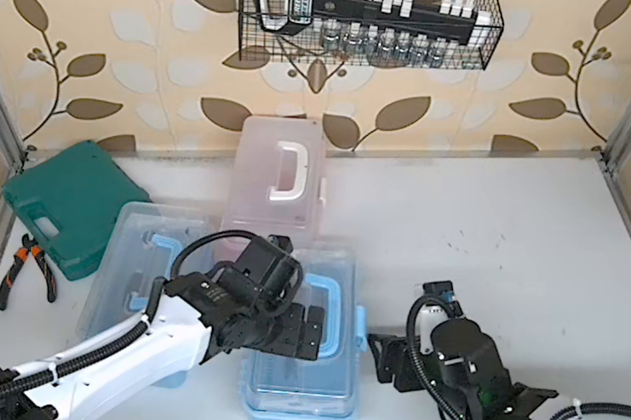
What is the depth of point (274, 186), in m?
1.015
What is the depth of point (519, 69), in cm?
110.1
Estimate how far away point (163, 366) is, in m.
0.557
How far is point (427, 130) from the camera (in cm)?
121.3
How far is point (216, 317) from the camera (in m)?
0.610
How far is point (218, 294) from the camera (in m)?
0.621
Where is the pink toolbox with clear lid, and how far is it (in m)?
(278, 180), 1.023 m
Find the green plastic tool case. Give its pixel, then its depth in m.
(82, 191), 1.112 m
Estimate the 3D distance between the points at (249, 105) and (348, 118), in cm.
19.3
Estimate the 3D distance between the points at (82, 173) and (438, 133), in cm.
68.4
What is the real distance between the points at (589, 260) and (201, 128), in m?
0.738
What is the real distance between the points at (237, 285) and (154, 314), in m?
0.126
